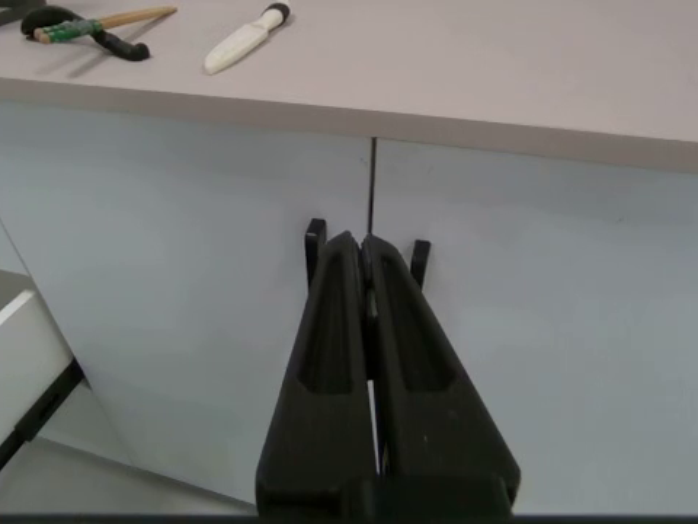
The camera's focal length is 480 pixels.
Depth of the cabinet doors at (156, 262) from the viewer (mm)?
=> roughly 455 mm
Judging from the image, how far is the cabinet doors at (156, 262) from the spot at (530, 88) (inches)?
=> roughly 14.2 in
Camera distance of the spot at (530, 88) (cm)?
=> roughly 34.0 cm
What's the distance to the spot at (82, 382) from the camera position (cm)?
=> roughly 67.0 cm
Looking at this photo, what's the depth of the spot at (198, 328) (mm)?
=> roughly 508 mm
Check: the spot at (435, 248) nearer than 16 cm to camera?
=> no
